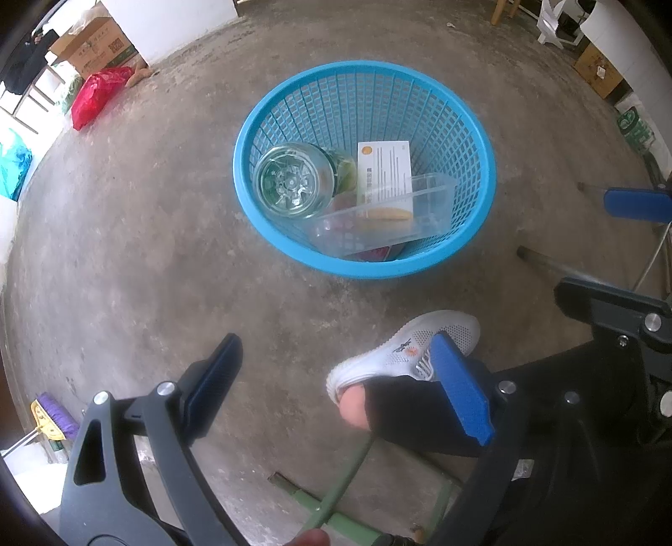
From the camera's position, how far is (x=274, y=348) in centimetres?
38.5

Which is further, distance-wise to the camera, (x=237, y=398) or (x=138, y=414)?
(x=237, y=398)

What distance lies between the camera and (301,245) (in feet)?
0.641

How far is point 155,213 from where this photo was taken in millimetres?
434

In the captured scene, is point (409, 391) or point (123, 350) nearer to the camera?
point (409, 391)

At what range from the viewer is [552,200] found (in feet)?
1.342

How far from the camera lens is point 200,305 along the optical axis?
1.314 feet

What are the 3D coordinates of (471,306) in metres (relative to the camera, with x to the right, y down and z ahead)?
(0.221, 0.061, 0.383)

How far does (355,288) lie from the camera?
396mm

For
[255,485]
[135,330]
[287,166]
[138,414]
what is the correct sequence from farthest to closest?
1. [135,330]
2. [255,485]
3. [287,166]
4. [138,414]

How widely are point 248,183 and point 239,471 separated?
47.3 centimetres

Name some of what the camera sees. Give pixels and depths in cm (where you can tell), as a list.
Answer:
- green plastic bottle (293, 180): 19.7 cm
- clear plastic tray (378, 227)
- blue mesh basket (479, 139)
- red bag (95, 95)

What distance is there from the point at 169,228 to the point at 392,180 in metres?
0.415

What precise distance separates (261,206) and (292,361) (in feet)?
0.860

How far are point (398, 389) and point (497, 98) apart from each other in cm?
69.1

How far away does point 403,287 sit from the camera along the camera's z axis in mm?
392

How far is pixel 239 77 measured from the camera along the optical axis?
1.598 feet

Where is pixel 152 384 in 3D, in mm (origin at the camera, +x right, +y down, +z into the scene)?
(-360, 226, 375)
